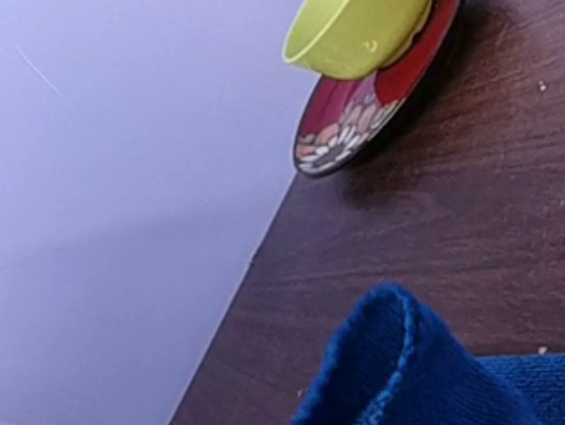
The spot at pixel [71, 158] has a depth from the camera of 43 cm.
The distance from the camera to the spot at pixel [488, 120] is 24 cm.
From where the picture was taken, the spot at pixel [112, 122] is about 44 cm away.
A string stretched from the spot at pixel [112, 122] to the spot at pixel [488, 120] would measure 29 cm.
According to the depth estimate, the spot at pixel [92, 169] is 44 cm from the camera.
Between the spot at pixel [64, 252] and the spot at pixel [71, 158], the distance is 7 cm.
